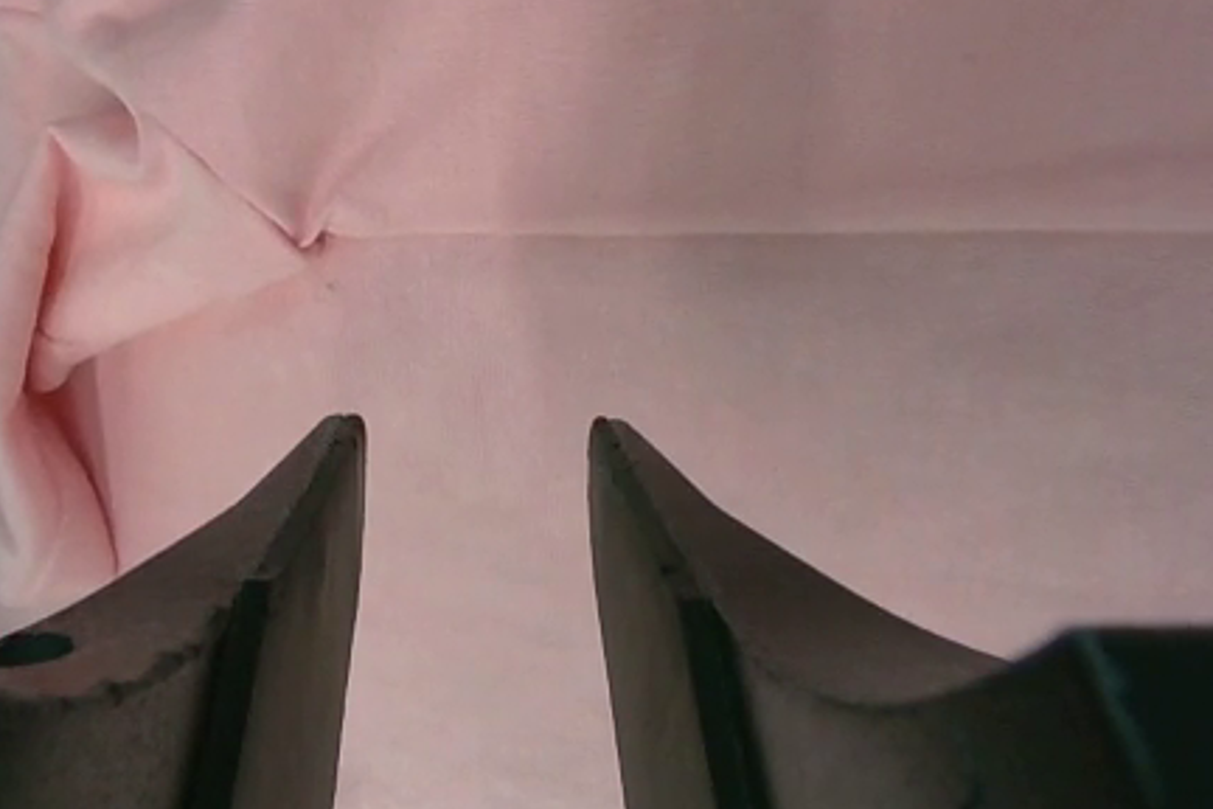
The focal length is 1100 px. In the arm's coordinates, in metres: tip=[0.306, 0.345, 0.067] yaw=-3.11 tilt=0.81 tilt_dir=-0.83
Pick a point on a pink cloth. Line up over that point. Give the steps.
Pink cloth: pixel (796, 46)
Where the gripper would land: (646, 345)
Error right in the picture ≈ 0.024 m
Error up in the picture ≈ 0.050 m
Picture right, in the arm's axes = (cos(yaw), sin(yaw)) = (cos(-3.11), sin(-3.11)) = (-1.000, -0.032)
Picture up, in the arm's axes = (-sin(yaw), cos(yaw)) = (0.032, -1.000)
Move = error right × picture right + error up × picture up = 0.024 × (-1.000, -0.032) + 0.050 × (0.032, -1.000) = (-0.022, -0.051) m
Target = tip + move = (0.306, 0.345) + (-0.022, -0.051) = (0.284, 0.294) m
Length of the move = √((-0.022)² + (-0.051)²) = 0.056 m
Lined up to begin with (within 0.02 m)? 0.056 ≥ 0.02, so no
